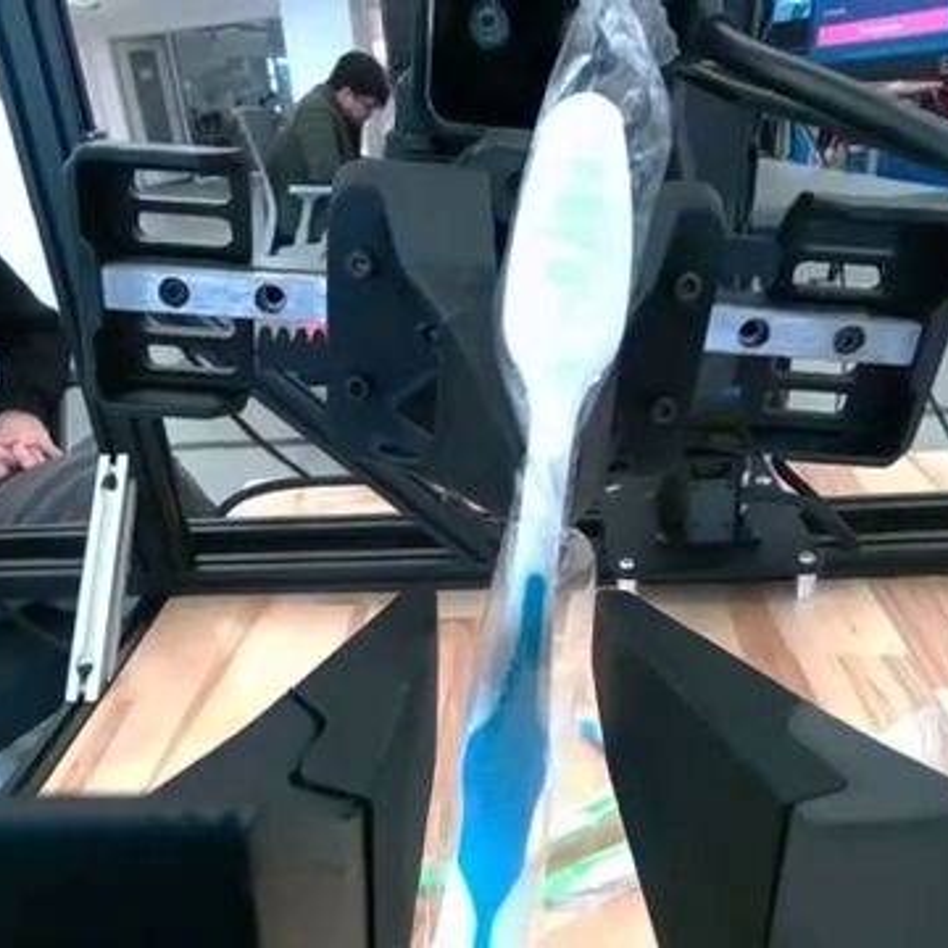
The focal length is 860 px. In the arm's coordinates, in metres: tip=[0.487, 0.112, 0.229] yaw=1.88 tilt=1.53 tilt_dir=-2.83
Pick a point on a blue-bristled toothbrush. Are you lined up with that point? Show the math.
Blue-bristled toothbrush: at (572, 235)
Spot straight below the gripper: (517, 620)
Offset right in the image ≈ 0.010 m
Offset up in the image ≈ 0.008 m
Image right, in the arm's axes = (cos(yaw), sin(yaw)) = (cos(1.88), sin(1.88)) = (-0.304, 0.953)
Image up, in the arm's axes = (-sin(yaw), cos(yaw)) = (-0.953, -0.304)
Move = offset right × image right + offset up × image up = 0.010 × (-0.304, 0.953) + 0.008 × (-0.953, -0.304) = (-0.011, 0.007) m
Target = tip + move = (0.487, 0.112) + (-0.011, 0.007) = (0.476, 0.119) m
Distance to move = √((-0.011)² + 0.007²) = 0.013 m
Lined up (within 0.02 m)? 0.013 < 0.02, so yes
